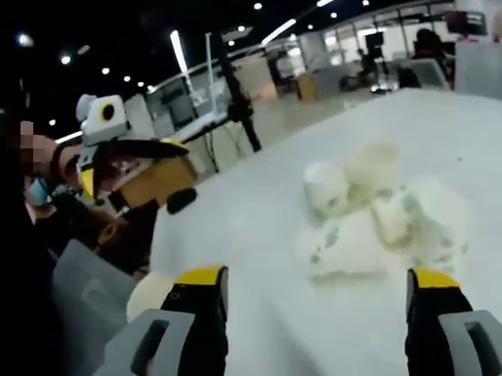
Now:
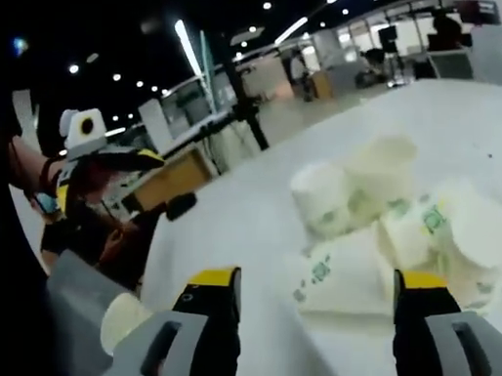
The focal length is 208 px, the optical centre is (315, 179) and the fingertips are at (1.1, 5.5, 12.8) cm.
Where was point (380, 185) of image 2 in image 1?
[370, 179]
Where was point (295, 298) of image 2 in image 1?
[311, 262]
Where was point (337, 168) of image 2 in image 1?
[338, 166]
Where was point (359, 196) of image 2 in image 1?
[354, 188]
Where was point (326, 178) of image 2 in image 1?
[330, 173]
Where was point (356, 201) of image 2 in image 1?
[351, 192]
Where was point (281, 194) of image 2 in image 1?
[282, 189]
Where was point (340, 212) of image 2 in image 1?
[340, 199]
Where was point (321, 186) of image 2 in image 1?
[327, 179]
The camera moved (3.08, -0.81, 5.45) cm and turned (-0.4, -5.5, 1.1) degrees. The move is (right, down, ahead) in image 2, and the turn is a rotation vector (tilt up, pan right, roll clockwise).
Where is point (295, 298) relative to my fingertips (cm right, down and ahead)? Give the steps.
Same point in image 1: (311, 262)
Lens distortion: significant, but it mostly cancels in the depth
With the camera's turn undone = (311, 262) rotated by (0.4, 5.5, -1.1) degrees = (333, 260)
Shift in x = 333 − 295 = 38 px
Pixels from centre = 333 − 315 = 18 px
Depth = (focal length × move right − pixels from centre × move ahead) / shift = (208 × 3.08 − 18 × 5.45) / 38 = (640.64 − 98.1) / 38 = 542.54 / 38 = 14.3 cm
Right of the camera ≈ -1.6 cm
Down from the camera ≈ 9.4 cm
Offset = (right, down, depth) − fingertips = (-1.6, 9.4, 14.3) − (1.1, 5.5, 12.8) = (-2.7, 3.9, 1.5) cm
Between the fingers? no
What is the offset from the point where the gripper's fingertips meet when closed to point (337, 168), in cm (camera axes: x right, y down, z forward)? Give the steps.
Same point in image 1: (338, 166)
Lens distortion: small
With the camera's turn undone = (338, 166) rotated by (0.4, 5.5, -1.1) degrees = (358, 164)
Shift in x = 358 − 337 = 21 px
Pixels from centre = 358 − 315 = 43 px
Depth = (focal length × move right − pixels from centre × move ahead) / shift = (208 × 3.08 − 43 × 5.45) / 21 = (640.64 − 234.35) / 21 = 406.29 / 21 = 19.3 cm
Right of the camera = (x − centre x) × depth / focal length = (337 − 315) × 19.3 / 208 = 2.0 cm
Down from the camera = (y − centre y) × depth / focal length = (168 − 179) × 19.3 / 208 = -1.0 cm
Offset = (right, down, depth) − fingertips = (2.0, -1.0, 19.3) − (1.1, 5.5, 12.8) = (0.9, -6.5, 6.5) cm
Between the fingers? no
